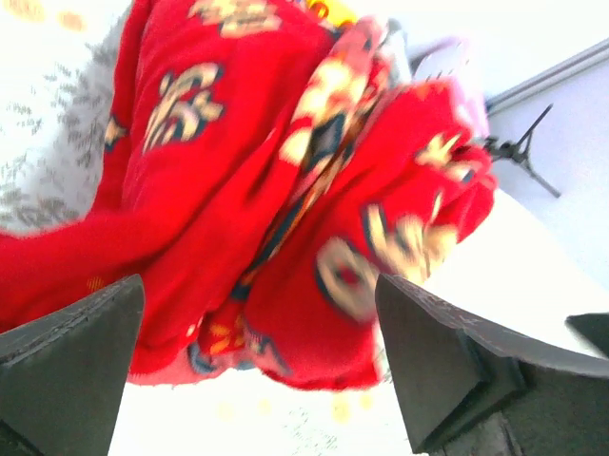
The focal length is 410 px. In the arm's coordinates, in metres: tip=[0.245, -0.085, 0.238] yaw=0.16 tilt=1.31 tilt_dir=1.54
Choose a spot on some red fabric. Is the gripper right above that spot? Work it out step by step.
Red fabric: pixel (215, 180)
Spot straight below the gripper: (205, 303)
Gap right in the picture ≈ -0.004 m
Gap up in the picture ≈ 0.055 m
Picture right, in the arm's axes = (cos(yaw), sin(yaw)) = (cos(0.16), sin(0.16)) = (0.987, 0.159)
Picture up, in the arm's axes = (-sin(yaw), cos(yaw)) = (-0.159, 0.987)
Move = gap right * picture right + gap up * picture up = -0.004 * (0.987, 0.159) + 0.055 * (-0.159, 0.987) = (-0.013, 0.054) m
New position = tip + move = (0.245, -0.085) + (-0.013, 0.054) = (0.232, -0.031) m
Distance to move = sqrt((-0.013)^2 + 0.054^2) = 0.056 m
Lined up (within 0.02 m)? 0.056 >= 0.02, so no
